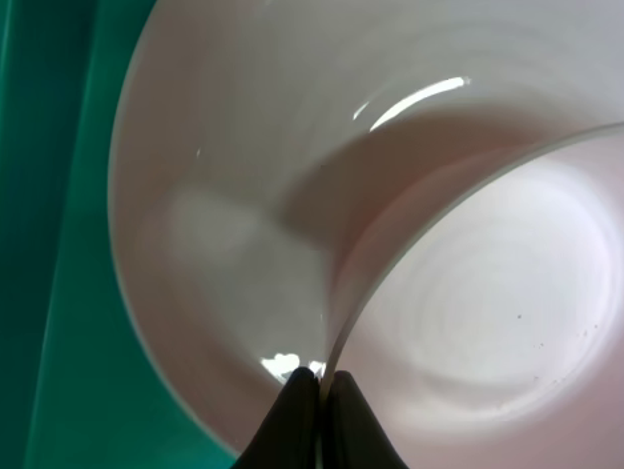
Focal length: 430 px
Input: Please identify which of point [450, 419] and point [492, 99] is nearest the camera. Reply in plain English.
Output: Looking at point [450, 419] and point [492, 99], what sits nearer the lens is point [492, 99].
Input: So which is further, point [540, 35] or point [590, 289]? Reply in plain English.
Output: Ranking point [540, 35] and point [590, 289] by depth, the farther comes out as point [590, 289].
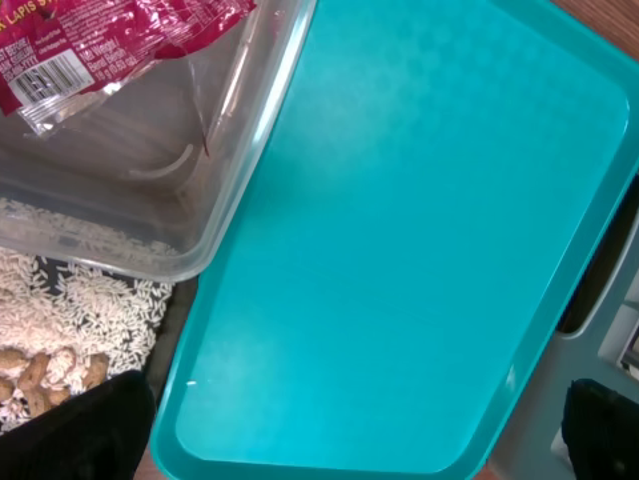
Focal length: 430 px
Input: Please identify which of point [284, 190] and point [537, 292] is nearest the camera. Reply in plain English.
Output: Looking at point [284, 190] and point [537, 292], what sits nearer the lens is point [284, 190].
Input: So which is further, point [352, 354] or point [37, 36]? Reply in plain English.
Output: Ranking point [352, 354] and point [37, 36] by depth, the farther comes out as point [352, 354].
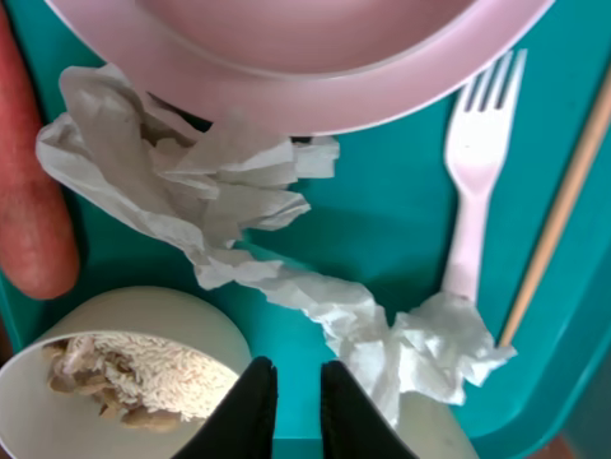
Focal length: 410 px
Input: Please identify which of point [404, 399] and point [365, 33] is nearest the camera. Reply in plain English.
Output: Looking at point [404, 399] and point [365, 33], what sits nearer the lens is point [365, 33].
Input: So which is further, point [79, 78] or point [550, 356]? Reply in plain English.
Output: Ranking point [79, 78] and point [550, 356] by depth, the farther comes out as point [550, 356].
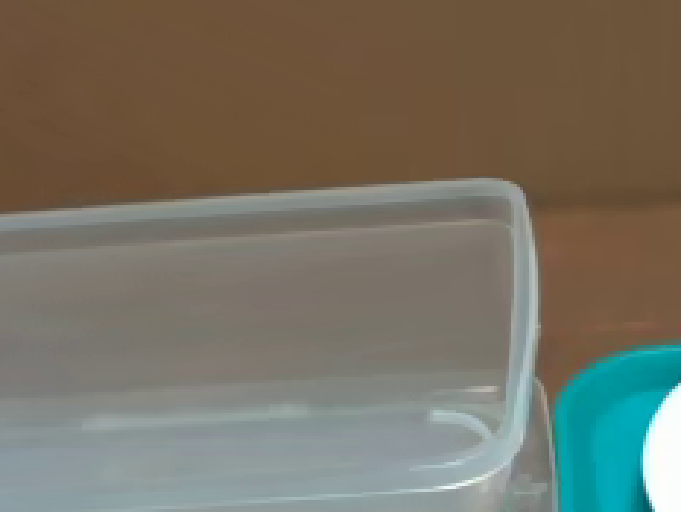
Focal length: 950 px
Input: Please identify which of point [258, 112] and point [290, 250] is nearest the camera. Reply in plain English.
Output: Looking at point [258, 112] and point [290, 250], what sits nearer the lens is point [290, 250].
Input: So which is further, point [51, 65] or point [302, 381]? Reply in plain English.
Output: Ranking point [51, 65] and point [302, 381] by depth, the farther comes out as point [51, 65].
